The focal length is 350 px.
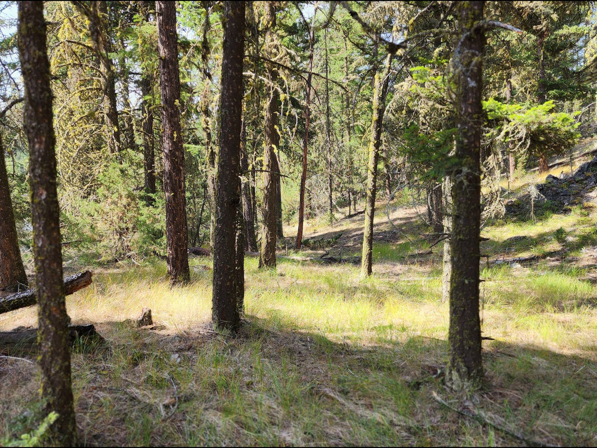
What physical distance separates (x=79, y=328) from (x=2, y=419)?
1.77 meters

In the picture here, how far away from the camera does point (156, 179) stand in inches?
515

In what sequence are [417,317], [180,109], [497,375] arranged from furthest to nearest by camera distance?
[180,109], [417,317], [497,375]

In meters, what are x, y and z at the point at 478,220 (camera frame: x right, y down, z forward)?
(2.02, -0.04, 3.87)

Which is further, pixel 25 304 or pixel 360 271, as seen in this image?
pixel 360 271

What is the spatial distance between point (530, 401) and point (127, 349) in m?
5.07

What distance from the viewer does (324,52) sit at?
2605 cm

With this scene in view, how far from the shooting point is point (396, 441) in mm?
3376

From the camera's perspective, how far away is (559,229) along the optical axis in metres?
13.8

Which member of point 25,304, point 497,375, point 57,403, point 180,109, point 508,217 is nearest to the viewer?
point 57,403

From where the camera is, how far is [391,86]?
1207cm

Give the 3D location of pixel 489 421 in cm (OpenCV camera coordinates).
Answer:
(193, 200, 351)

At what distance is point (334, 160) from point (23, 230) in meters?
13.5

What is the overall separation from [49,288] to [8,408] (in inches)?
58.6

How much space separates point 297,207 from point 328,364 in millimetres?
26280

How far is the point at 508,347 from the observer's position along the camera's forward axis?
17.8ft

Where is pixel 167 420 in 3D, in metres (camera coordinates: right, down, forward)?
(-1.33, 2.00, 3.65)

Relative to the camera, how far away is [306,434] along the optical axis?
3521 mm

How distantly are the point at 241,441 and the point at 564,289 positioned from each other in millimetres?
8910

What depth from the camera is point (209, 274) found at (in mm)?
9548

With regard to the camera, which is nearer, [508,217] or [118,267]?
[118,267]

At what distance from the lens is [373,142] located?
10243 mm

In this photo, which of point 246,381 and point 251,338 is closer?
point 246,381
